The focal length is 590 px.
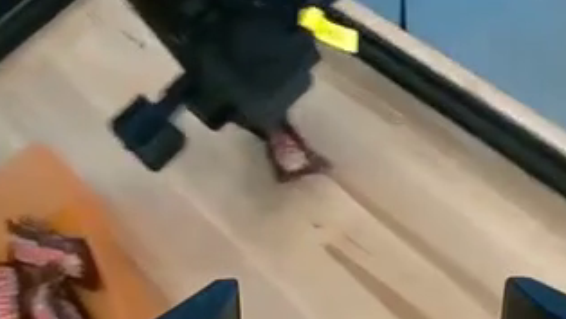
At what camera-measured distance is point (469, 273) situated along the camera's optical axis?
386mm

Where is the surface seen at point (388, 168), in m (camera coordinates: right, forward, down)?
(0.081, 0.443, 0.007)

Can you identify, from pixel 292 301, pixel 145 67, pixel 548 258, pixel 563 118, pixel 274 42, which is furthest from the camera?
pixel 563 118

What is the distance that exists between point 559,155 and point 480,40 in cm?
123.3

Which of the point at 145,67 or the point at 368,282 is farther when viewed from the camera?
the point at 145,67

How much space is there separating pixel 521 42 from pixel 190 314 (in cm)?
158.4

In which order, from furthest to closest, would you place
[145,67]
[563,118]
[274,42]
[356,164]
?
1. [563,118]
2. [145,67]
3. [356,164]
4. [274,42]

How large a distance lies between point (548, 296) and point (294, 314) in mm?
330

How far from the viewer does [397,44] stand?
48.3 centimetres

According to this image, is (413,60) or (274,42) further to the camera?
(413,60)

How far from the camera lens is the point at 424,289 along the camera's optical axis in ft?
1.277

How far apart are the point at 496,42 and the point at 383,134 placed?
1.205 metres

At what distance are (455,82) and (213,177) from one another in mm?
207

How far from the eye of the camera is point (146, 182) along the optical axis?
501mm

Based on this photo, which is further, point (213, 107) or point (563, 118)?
point (563, 118)

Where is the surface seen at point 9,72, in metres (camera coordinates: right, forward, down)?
(-0.273, 0.616, -0.086)

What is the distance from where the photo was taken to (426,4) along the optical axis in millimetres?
1652

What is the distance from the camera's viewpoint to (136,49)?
1.913 feet

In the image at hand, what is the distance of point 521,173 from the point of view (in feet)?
1.348

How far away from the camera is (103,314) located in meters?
0.448

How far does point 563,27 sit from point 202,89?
54.24 inches

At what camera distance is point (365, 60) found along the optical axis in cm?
49.8

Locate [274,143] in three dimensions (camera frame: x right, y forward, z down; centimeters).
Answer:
(-0.5, 47.1, -1.2)
